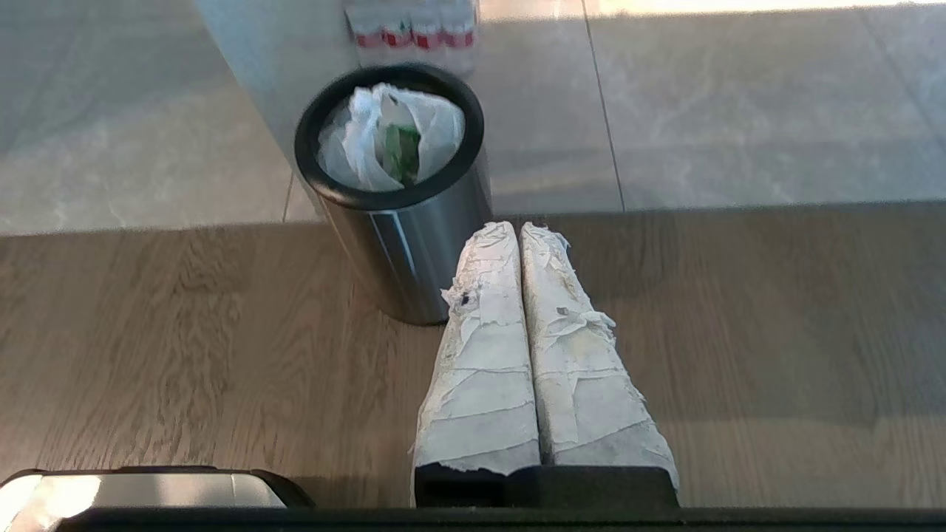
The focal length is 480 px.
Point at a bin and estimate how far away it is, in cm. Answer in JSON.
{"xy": [405, 227], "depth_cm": 51.9}
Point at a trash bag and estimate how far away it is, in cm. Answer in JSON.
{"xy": [389, 141], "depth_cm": 54.1}
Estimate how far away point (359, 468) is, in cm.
67.8
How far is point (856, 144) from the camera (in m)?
0.92
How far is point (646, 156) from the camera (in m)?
0.92
